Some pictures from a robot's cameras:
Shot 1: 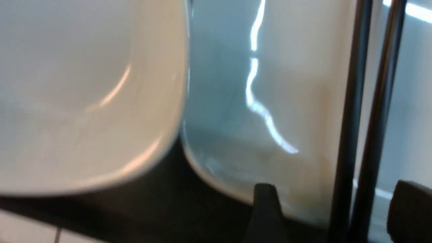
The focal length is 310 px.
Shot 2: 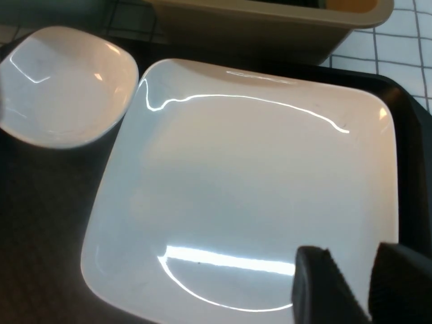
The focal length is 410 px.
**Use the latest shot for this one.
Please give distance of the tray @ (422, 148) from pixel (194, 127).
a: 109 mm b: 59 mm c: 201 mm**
c

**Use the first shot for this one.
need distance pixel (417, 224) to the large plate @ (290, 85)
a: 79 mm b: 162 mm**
a

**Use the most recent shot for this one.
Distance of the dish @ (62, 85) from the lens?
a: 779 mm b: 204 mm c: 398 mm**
c

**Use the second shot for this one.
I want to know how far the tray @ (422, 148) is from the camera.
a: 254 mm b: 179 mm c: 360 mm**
c

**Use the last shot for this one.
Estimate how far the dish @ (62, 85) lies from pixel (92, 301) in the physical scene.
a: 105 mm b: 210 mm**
b

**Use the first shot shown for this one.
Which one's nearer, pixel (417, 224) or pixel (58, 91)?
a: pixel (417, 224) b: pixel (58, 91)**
a

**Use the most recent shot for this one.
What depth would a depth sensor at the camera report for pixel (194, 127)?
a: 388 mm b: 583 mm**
a

